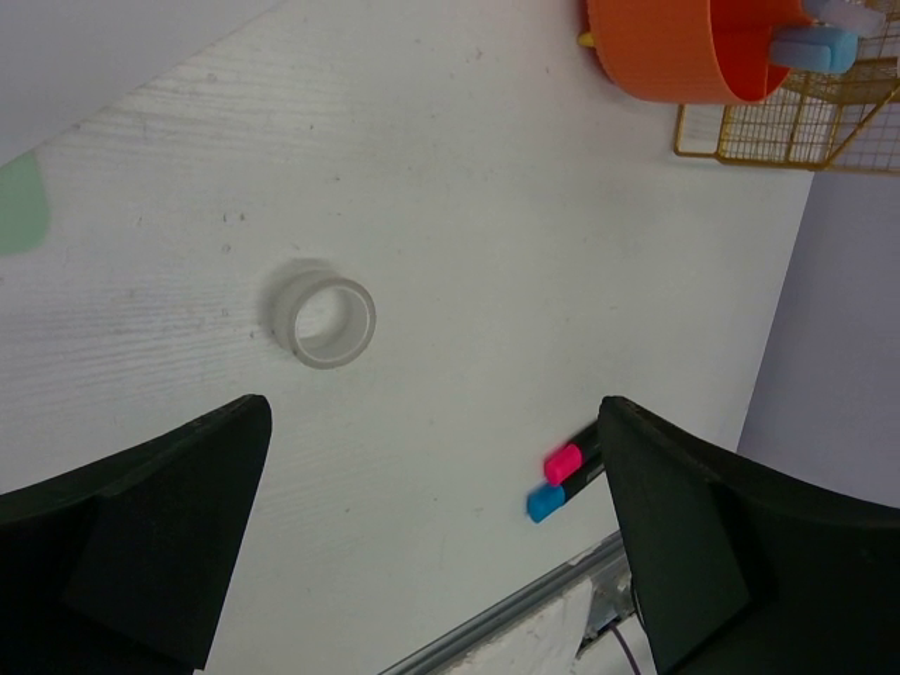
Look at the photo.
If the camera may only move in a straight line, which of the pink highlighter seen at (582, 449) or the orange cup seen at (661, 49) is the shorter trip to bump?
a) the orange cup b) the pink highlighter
a) the orange cup
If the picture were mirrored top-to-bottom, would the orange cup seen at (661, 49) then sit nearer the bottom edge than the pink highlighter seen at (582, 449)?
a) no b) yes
b) yes
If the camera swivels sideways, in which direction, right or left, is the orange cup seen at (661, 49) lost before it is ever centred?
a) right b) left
b) left
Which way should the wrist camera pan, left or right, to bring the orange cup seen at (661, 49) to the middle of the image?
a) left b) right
b) right
